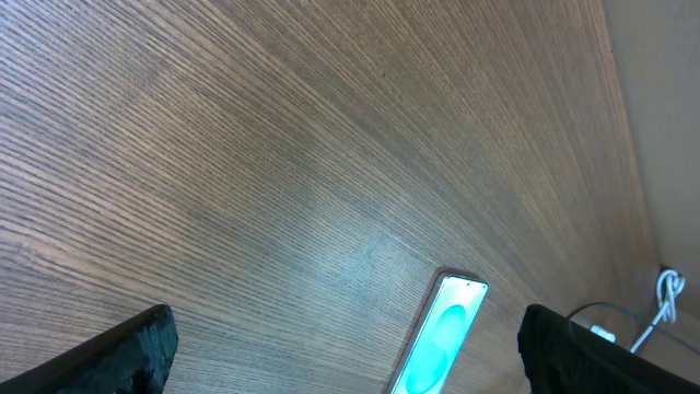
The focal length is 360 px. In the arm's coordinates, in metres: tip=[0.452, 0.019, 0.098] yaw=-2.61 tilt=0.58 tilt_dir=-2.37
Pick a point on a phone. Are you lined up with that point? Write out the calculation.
Phone: at (457, 294)
Where the gripper would land: (232, 204)
Error right in the image ≈ 0.181 m
Error up in the image ≈ -0.115 m
Image right, in the arm's axes = (cos(yaw), sin(yaw)) = (cos(-2.61), sin(-2.61)) = (-0.862, -0.507)
Image up, in the arm's axes = (-sin(yaw), cos(yaw)) = (0.507, -0.862)
Move = error right × image right + error up × image up = 0.181 × (-0.862, -0.507) + (-0.115) × (0.507, -0.862) = (-0.214, 0.007) m
New position = tip + move = (0.452, 0.019) + (-0.214, 0.007) = (0.238, 0.026) m
Distance to move = √((-0.214)² + 0.007²) = 0.214 m
Lined up (within 0.02 m)? 0.214 ≥ 0.02, so no
